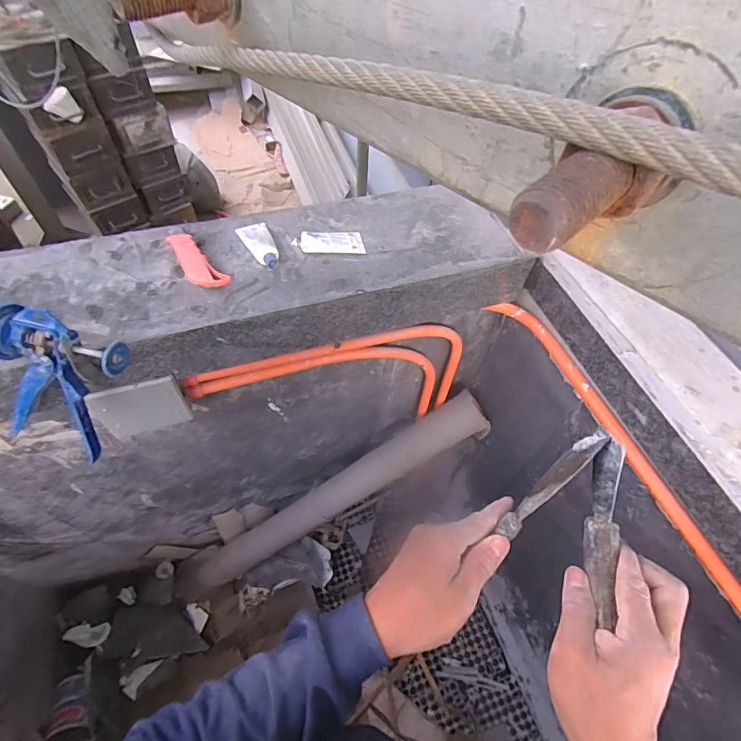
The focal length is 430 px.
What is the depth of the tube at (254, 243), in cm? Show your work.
Opposite edges: (246, 226), (275, 267)
Real span ≈ 7.4 cm
Span in the image = √((275 − 246)² + (267 − 226)²) = 50 px
Depth = focal length × real span ÷ span in the image = 430 × 7.4 ÷ 50 = 63.6 cm
